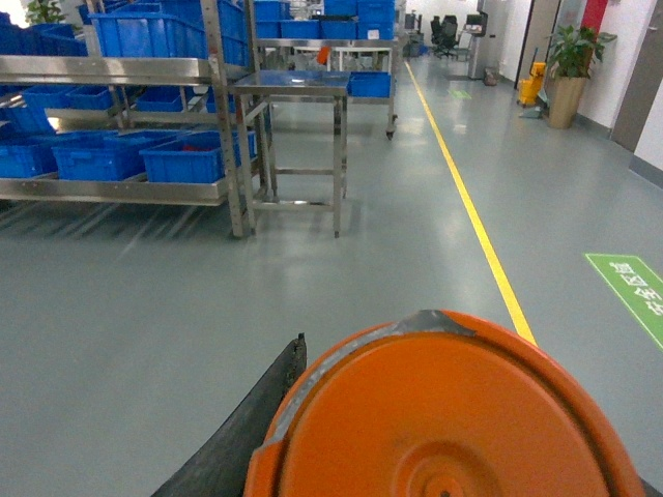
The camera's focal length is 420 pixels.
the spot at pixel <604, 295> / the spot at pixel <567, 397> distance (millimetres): 2129
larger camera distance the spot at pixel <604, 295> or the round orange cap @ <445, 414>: spot at pixel <604, 295>
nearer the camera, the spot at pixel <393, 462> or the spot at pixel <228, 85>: spot at pixel <393, 462>
